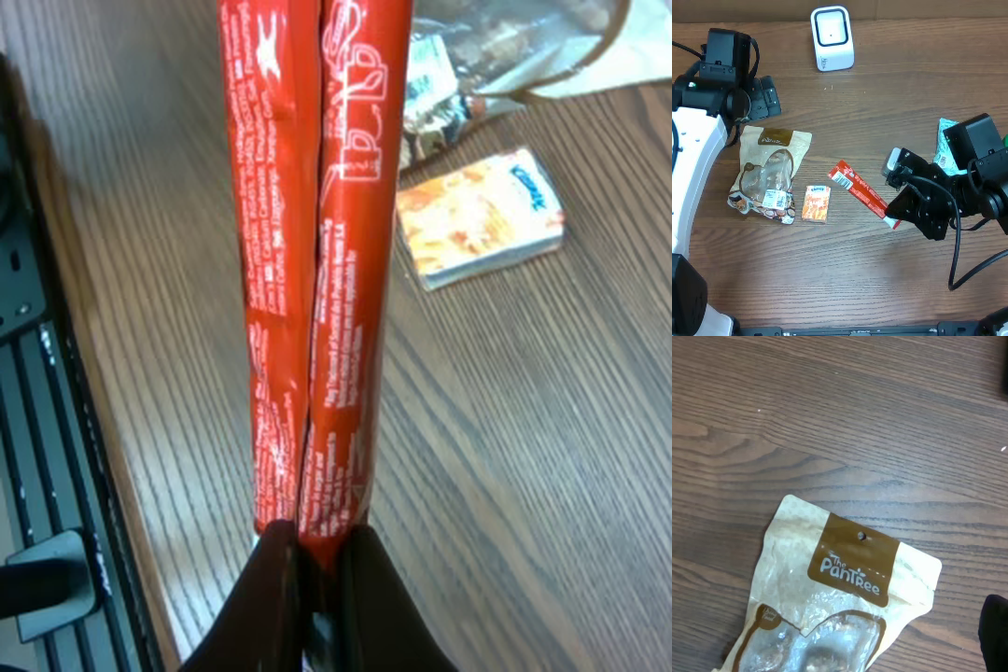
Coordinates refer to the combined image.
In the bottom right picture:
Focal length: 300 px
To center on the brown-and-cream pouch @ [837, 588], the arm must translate right.
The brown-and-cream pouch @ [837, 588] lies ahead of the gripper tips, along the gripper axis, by 11.9 centimetres.
